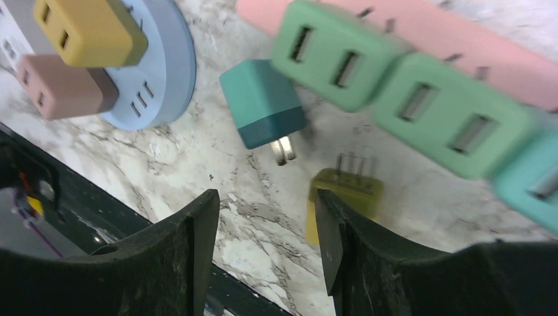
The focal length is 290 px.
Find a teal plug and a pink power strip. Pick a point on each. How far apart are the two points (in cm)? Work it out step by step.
Teal plug: pixel (258, 90), depth ≈ 15.1 cm
Pink power strip: pixel (442, 34), depth ≈ 11.5 cm
Offset in the image plane ≈ 7.9 cm
Depth offset = 15.1 - 11.5 = 3.6 cm
Straight-line distance = sqrt(offset in the image plane^2 + depth offset^2) = sqrt(7.9^2 + 3.6^2) = 8.7 cm
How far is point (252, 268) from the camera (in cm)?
25.3
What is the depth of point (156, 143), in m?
0.261
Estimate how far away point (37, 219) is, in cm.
44.4
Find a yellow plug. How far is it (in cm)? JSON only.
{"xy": [93, 33], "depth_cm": 15.9}
